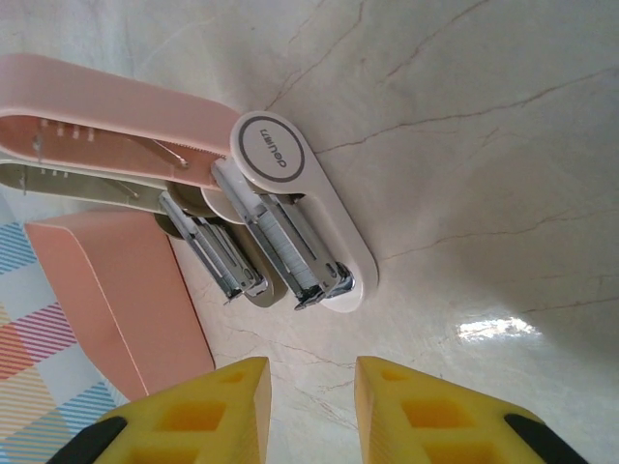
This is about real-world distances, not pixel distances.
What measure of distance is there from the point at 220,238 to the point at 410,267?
0.074m

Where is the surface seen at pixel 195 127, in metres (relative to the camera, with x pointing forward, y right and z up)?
(0.099, -0.029, 0.028)

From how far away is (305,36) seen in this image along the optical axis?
10.3cm

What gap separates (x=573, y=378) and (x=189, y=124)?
0.365ft

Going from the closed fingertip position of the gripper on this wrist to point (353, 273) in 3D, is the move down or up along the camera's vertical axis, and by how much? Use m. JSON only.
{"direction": "up", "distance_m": 0.023}

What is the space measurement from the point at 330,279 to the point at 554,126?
6.6 cm

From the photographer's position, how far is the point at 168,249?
0.220m

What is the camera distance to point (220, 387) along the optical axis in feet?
0.242

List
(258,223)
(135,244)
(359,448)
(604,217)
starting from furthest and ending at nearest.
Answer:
(135,244) → (359,448) → (258,223) → (604,217)

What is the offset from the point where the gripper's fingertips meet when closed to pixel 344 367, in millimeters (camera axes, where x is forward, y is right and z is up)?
(55, 14, -17)

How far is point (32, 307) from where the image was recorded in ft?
2.311

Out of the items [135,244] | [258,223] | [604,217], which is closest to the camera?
[604,217]

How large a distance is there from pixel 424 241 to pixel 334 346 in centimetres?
6.6

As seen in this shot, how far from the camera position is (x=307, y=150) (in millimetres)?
115

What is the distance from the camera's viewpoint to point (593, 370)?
0.272 ft

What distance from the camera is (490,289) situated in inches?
3.65

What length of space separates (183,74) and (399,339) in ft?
0.419

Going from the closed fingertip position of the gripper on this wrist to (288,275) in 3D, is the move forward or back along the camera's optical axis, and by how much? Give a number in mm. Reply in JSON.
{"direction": "forward", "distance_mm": 27}

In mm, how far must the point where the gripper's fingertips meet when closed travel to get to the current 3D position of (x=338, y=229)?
42

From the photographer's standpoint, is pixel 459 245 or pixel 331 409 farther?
pixel 331 409

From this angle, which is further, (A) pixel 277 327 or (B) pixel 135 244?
(B) pixel 135 244

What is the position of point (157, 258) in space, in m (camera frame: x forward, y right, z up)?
(0.214, -0.083, -0.014)

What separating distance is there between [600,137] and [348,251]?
6.4cm

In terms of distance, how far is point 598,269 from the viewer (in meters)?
0.075

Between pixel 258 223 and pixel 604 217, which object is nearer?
pixel 604 217

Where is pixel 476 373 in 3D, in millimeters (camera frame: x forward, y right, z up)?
(105, 48, -39)

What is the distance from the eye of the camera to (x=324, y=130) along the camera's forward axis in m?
0.110
